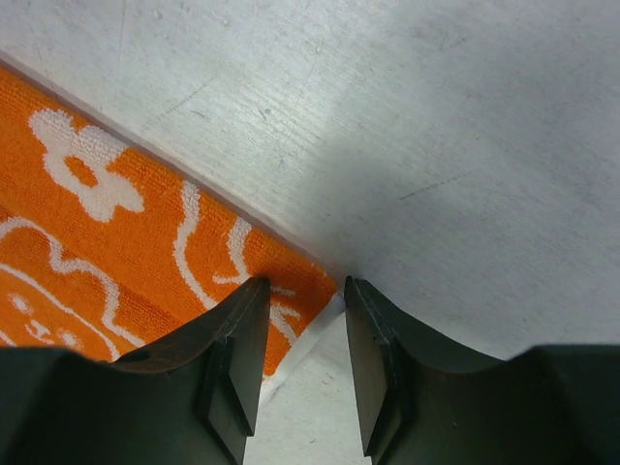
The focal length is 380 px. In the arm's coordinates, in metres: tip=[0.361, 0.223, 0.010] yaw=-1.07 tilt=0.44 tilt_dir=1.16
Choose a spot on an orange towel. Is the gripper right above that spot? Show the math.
Orange towel: at (117, 251)
Going straight down, the gripper lands at: (303, 272)
Gap right in the picture ≈ -0.092 m
Gap up in the picture ≈ -0.008 m (measured in the arm's xy plane; from this camera angle, the point appears above the landing spot)
Picture right, in the arm's axes = (cos(yaw), sin(yaw)) = (cos(-1.07), sin(-1.07)) = (0.480, -0.877)
Picture up, in the arm's axes = (-sin(yaw), cos(yaw)) = (0.877, 0.480)
Move = gap right * picture right + gap up * picture up = -0.092 * (0.480, -0.877) + (-0.008) * (0.877, 0.480) = (-0.051, 0.077) m
Target = tip + move = (0.361, 0.223) + (-0.051, 0.077) = (0.310, 0.300) m
Length of the move = sqrt((-0.051)^2 + 0.077^2) = 0.092 m
Lined up (within 0.02 m)? 0.092 >= 0.02, so no
